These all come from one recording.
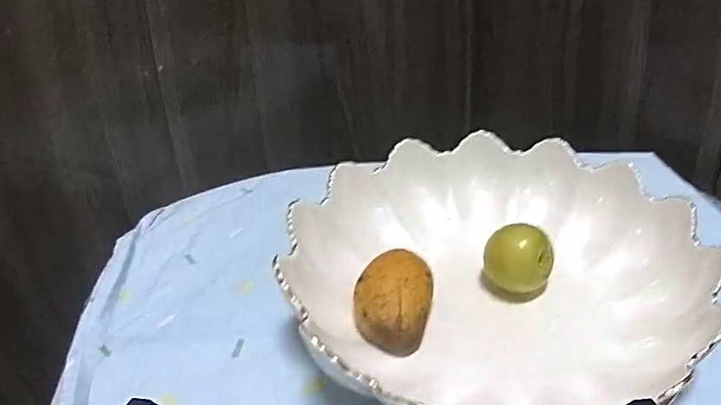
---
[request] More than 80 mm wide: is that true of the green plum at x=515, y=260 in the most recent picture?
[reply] No.
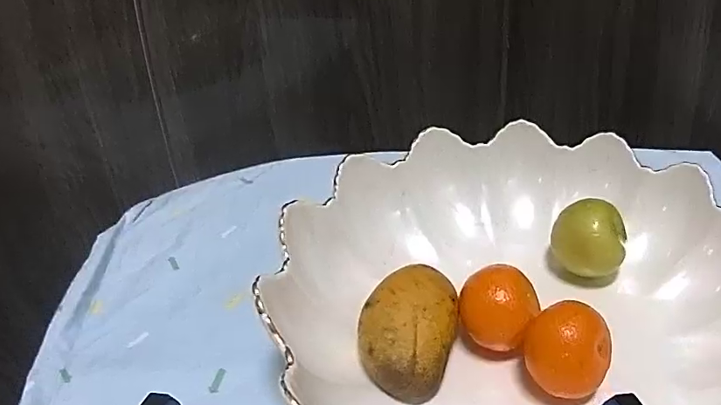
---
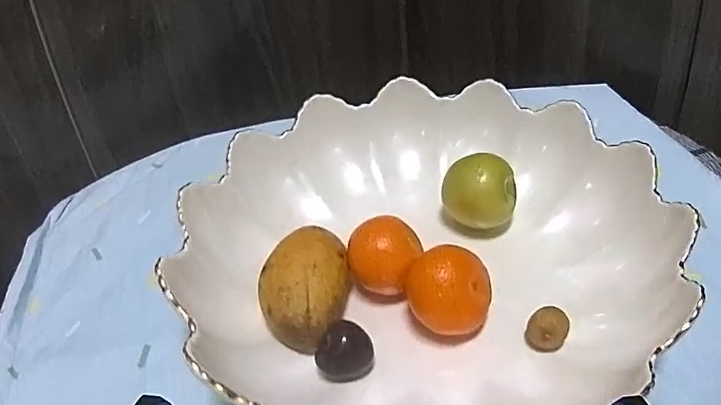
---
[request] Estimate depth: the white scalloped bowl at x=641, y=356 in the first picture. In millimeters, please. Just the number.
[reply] 304
